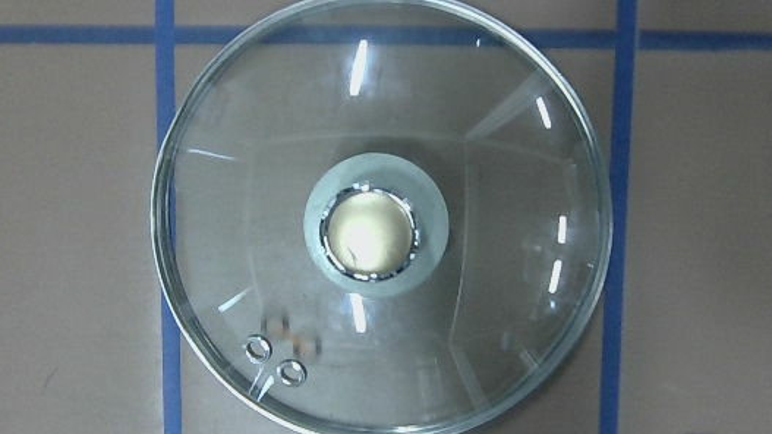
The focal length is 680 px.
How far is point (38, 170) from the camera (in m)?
0.36
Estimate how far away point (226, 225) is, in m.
0.35
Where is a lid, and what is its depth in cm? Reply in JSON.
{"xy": [425, 358], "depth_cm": 35.4}
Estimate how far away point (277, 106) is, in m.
0.34
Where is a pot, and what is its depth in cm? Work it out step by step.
Pixel: (235, 122)
Opposite edges: (151, 217), (611, 217)
Span in the image = 611 − 151 = 460 px
Physical span ≈ 23.3 cm
Depth = focal length × physical span / span in the image = 680 × 23.3 / 460 = 34.4 cm
